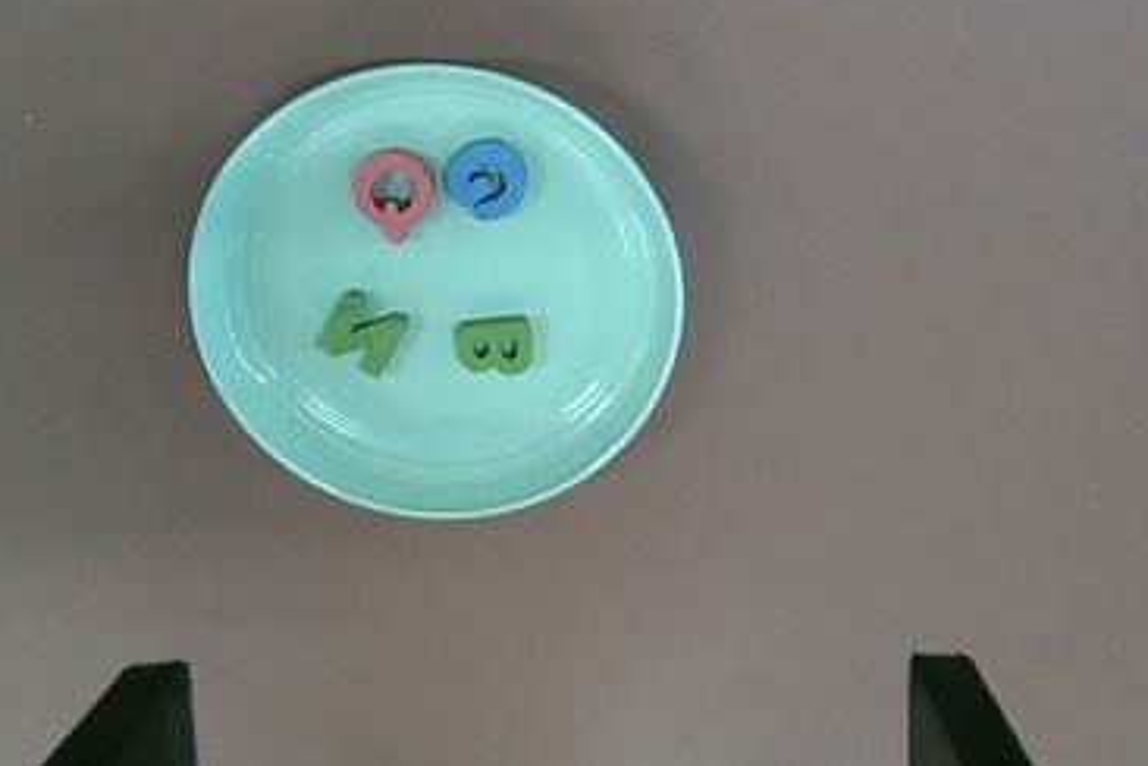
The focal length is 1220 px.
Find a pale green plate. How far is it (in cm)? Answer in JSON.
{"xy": [431, 437], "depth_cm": 52.8}
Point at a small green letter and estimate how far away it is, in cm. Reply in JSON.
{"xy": [503, 340], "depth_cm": 51.5}
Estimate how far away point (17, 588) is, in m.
0.56
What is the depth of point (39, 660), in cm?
57.1
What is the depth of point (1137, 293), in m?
0.52
